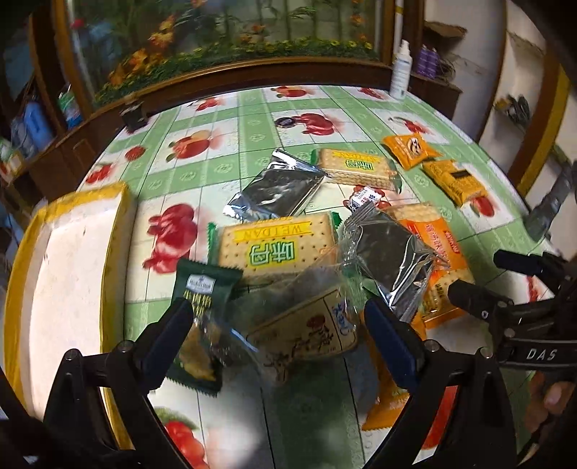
camera proximity the beige label @ (x=307, y=332) vs the dark green packet @ (x=198, y=310) - the beige label
the spot at pixel (x=296, y=271) camera depth - 138 mm
camera depth of the spot at pixel (x=198, y=185) - 250 mm
farther from viewpoint the spot at pixel (x=140, y=153) vs the spot at pixel (x=261, y=422) - the spot at pixel (x=140, y=153)
